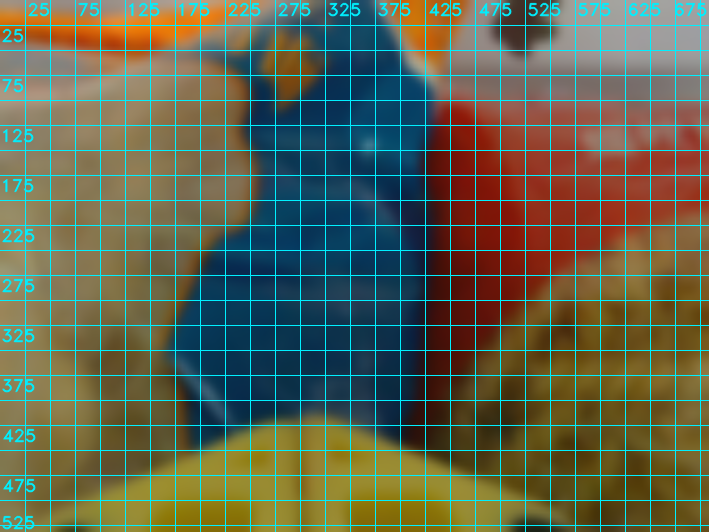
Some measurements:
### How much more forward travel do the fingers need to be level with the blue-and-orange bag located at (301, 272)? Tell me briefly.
0.04m more.

